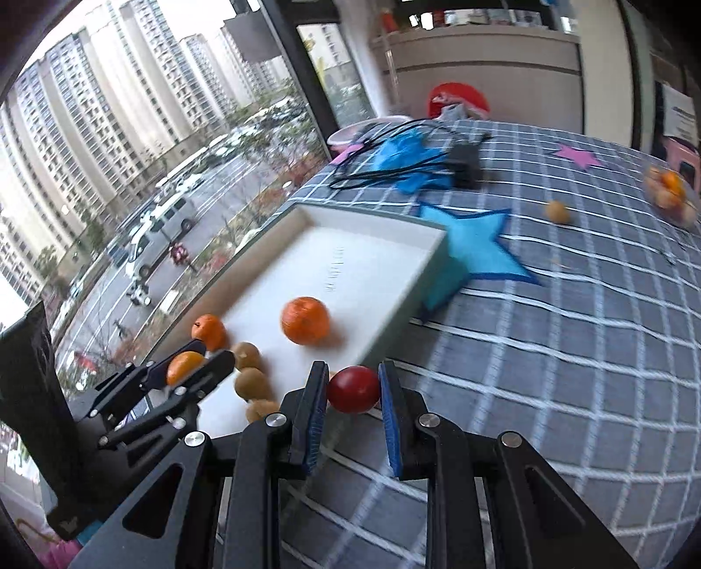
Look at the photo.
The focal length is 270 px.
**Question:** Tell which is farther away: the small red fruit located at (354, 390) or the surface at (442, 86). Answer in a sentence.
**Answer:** Comparing the surface at (442, 86) and the small red fruit located at (354, 390), the more distant object is the surface at (442, 86).

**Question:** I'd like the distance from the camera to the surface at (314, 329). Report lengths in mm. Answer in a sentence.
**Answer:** The distance from the camera to the surface at (314, 329) is 198 millimetres.

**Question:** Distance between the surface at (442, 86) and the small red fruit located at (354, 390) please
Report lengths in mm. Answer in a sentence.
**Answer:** The distance from the surface at (442, 86) to the small red fruit located at (354, 390) is 1381 millimetres.

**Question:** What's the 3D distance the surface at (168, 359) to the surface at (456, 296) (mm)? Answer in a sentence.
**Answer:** The 3D distance between the surface at (168, 359) and the surface at (456, 296) comes to 226 millimetres.

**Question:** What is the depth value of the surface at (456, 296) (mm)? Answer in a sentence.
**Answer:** Relative to the camera, the surface at (456, 296) sits at a depth of 207 millimetres.

